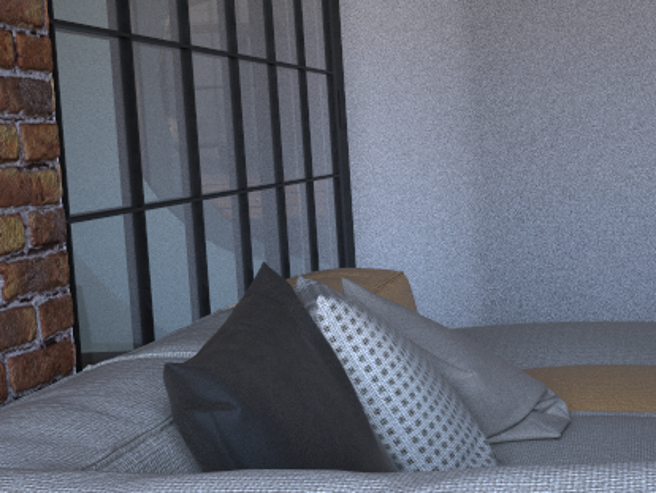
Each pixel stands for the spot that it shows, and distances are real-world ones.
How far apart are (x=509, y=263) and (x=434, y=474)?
5.04 metres

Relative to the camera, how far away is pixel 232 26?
3.93 metres

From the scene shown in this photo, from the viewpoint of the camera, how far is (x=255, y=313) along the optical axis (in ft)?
6.04

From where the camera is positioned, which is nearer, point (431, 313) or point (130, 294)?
point (130, 294)

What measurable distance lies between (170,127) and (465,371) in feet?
4.60

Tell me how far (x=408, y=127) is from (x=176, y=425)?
4.63 m

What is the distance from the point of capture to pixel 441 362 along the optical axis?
7.39ft

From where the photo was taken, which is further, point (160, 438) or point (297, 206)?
point (297, 206)

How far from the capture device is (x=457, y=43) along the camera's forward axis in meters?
6.11

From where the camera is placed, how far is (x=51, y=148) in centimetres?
217

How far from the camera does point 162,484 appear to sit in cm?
115

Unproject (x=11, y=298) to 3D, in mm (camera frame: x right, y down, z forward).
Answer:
(-441, 74, 2013)

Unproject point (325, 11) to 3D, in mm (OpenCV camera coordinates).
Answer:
(-6, -859, 5179)

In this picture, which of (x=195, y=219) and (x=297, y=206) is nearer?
(x=195, y=219)

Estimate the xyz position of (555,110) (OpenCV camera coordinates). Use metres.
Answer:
(0.99, -0.59, 6.04)

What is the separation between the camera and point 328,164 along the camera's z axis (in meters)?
5.11

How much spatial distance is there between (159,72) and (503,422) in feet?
4.61

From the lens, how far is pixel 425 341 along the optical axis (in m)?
2.35

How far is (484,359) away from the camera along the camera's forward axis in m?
2.28

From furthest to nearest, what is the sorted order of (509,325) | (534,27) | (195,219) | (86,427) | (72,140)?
1. (534,27)
2. (509,325)
3. (195,219)
4. (72,140)
5. (86,427)

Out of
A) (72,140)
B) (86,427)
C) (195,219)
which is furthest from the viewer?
(195,219)

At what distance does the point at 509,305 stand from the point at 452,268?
30cm

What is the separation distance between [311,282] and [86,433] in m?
0.83
